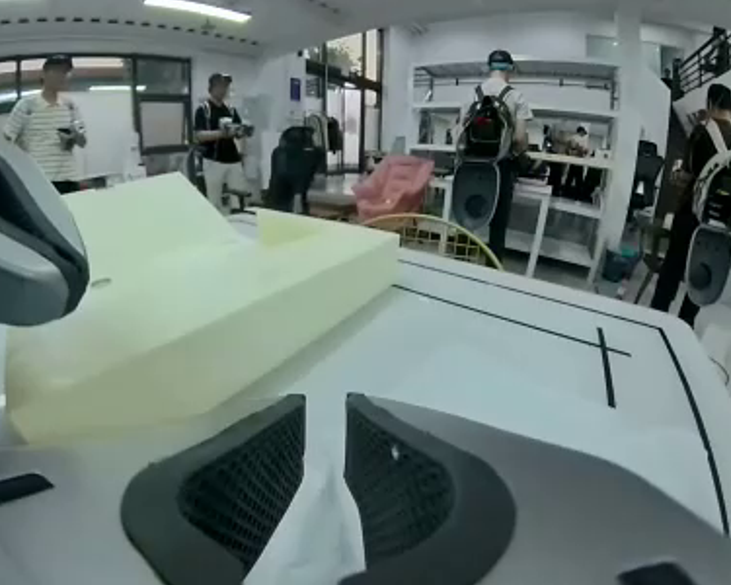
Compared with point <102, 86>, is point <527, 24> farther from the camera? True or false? True
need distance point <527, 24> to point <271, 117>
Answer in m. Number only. 6.5
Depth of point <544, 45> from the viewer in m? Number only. 5.0
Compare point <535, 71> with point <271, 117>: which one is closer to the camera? point <535, 71>
